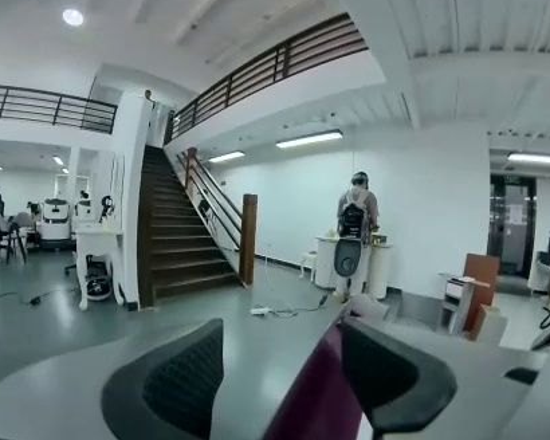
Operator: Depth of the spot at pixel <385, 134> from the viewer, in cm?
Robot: 271.3
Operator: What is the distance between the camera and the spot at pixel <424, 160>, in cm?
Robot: 236.0
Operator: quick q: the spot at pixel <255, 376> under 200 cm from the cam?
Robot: Yep.
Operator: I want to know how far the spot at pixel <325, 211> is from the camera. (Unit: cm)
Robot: 339.3
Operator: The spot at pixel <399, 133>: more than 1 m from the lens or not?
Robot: Yep.
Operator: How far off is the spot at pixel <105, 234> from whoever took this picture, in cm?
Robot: 161.4
